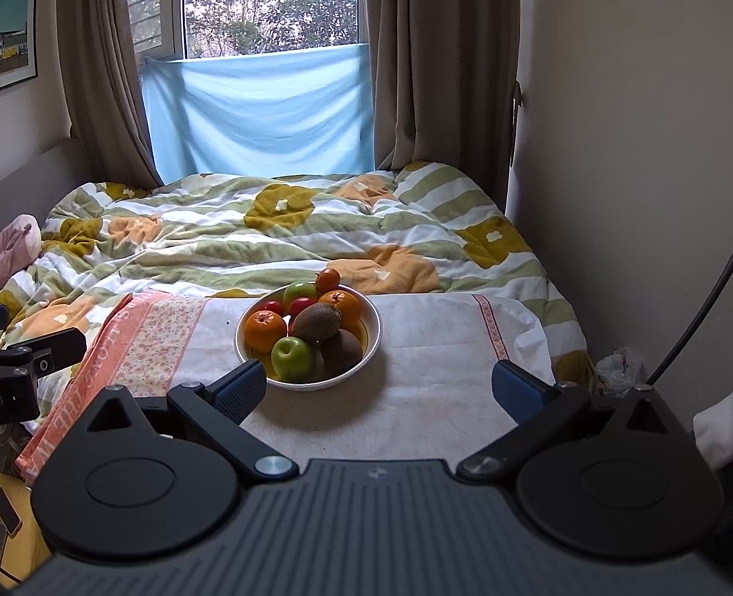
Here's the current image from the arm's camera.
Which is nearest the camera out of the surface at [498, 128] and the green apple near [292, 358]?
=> The green apple near [292, 358]
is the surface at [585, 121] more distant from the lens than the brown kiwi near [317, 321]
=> Yes
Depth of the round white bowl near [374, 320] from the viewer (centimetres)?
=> ~48.2 centimetres
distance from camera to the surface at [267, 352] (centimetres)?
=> ~45.4 centimetres
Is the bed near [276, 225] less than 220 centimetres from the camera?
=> Yes
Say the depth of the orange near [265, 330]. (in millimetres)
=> ~443 millimetres
